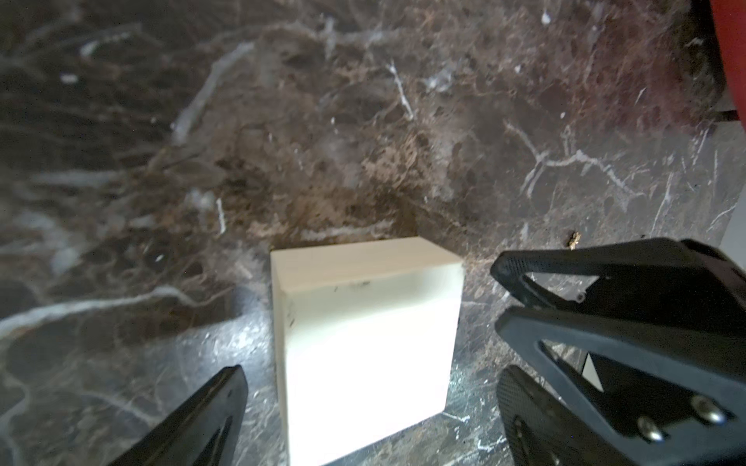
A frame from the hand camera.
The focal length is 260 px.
<question>how much further does the gripper need to advance to be level with the box at pixel (363, 343)
Measure in inches.</question>
<answer>0.4 in</answer>
